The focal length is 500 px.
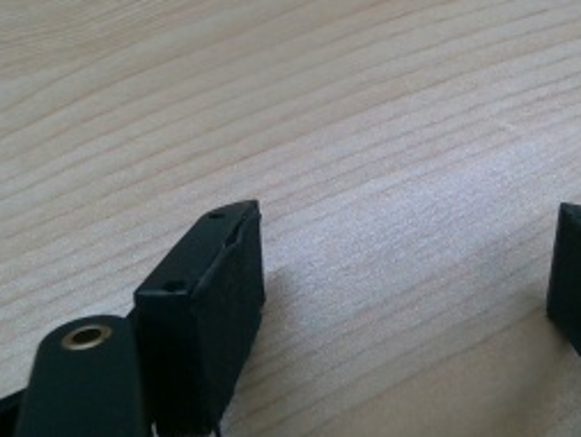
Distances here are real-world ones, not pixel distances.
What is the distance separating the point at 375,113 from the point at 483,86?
0.032 m

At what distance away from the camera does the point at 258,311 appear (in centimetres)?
10.0

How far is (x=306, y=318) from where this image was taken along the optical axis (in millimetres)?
105

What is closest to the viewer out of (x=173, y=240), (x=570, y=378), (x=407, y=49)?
(x=570, y=378)

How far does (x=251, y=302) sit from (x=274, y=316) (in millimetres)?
21

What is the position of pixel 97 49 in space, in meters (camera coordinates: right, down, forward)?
(-0.056, -0.049, 0.153)

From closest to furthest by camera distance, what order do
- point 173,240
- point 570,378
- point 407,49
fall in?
point 570,378 < point 173,240 < point 407,49

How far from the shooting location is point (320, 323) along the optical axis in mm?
104

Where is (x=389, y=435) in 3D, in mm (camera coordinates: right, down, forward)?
(19, 41, 92)

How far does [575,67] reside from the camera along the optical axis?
13.0 cm

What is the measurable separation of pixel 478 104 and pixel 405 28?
35 millimetres

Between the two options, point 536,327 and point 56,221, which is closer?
point 536,327

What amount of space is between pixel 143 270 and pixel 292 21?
0.281ft

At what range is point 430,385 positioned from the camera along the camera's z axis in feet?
0.312

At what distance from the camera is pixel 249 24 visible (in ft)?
0.500

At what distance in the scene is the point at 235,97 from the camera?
5.44 inches

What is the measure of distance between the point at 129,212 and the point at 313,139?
4.8cm

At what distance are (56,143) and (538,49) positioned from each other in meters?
0.135

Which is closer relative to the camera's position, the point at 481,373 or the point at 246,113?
the point at 481,373

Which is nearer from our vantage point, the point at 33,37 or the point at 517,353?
the point at 517,353

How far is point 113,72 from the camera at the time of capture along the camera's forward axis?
0.148 m

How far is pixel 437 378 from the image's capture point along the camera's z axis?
0.314 feet

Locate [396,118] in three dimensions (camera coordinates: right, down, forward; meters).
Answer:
(0.028, -0.026, 0.129)
